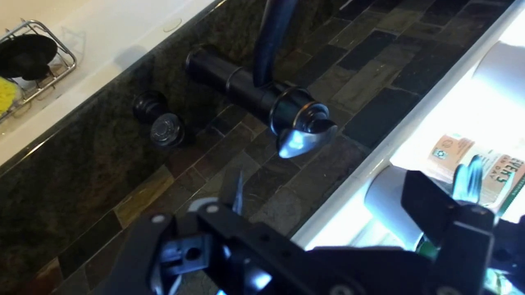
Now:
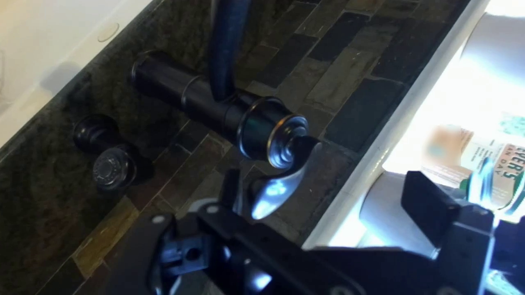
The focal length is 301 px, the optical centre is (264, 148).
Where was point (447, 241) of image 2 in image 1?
on the gripper
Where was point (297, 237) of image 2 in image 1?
[308, 212]
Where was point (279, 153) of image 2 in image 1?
[302, 130]
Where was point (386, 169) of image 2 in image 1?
[392, 163]
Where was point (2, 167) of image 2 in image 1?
[77, 121]
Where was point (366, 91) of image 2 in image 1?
[384, 98]
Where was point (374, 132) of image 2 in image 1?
[386, 133]
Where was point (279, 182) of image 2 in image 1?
[300, 135]
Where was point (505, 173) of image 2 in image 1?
[498, 178]
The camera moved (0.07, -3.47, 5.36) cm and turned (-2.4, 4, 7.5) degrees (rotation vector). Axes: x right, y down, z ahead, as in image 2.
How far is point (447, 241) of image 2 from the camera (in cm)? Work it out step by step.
Match in image 1: it moves with the camera, so can't triangulate
Depth: about 9.0 cm
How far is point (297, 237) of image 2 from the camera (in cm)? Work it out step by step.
Match in image 1: (308, 212)
Lens distortion: small
Without the rotation = (308, 212) rotated by (2.4, -4, -7.5) degrees = (294, 194)
Parallax in y = 194 - 237 = -43 px
Pixels from centre = 194 - 148 = 46 px
Depth = (focal length * move down - pixels from centre * move ahead) / parallax = (301 * (-3.47) - 46 * 5.36) / (-43) = (-1044.47 - 246.56) / (-43) = -1291.03 / (-43) = 30.0 cm
